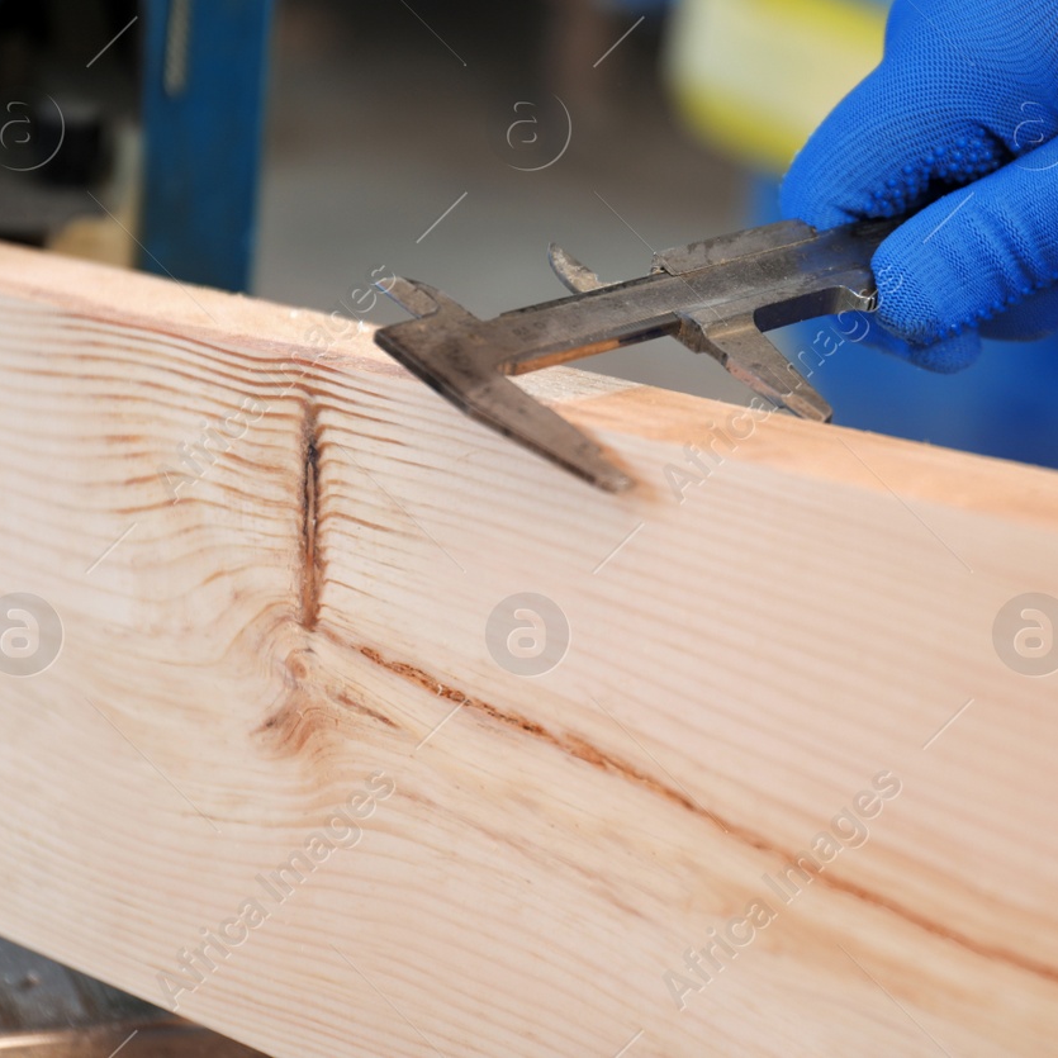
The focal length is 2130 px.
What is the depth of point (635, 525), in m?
0.446
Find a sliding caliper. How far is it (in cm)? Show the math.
Pixel: (630, 314)
Edge pixels: (412, 371), (869, 278)
Size in the image = sqrt((869 - 412)^2 + (371 - 278)^2) = 466 px
Real size ≈ 10.4 cm
Depth = focal length * real size / size in the image = 2130 * 10.4 / 466 = 47.5 cm
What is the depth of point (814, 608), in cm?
44.1
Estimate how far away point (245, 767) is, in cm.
48.6
